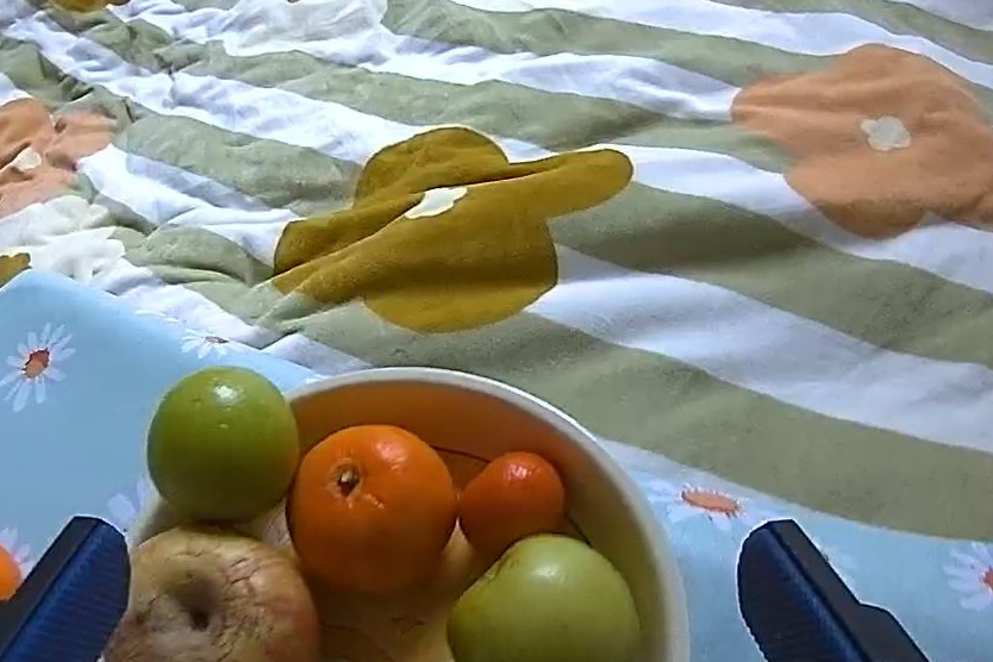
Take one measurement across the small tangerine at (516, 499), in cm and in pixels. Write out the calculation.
Real span: about 3.6 cm
Opposite edges: (459, 523), (562, 481)
Apparent span = sqrt((562 - 459)^2 + (523 - 481)^2) = 111 px
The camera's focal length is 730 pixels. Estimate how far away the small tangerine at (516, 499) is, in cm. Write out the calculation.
Depth = focal length * real span / apparent span = 730 * 3.6 / 111 = 23.7 cm
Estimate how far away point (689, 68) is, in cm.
65.7
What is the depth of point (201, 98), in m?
0.84
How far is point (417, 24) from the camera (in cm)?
80.2
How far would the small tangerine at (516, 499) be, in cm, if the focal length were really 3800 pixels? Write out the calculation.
Depth = focal length * real span / apparent span = 3800 * 3.6 / 111 = 123.2 cm
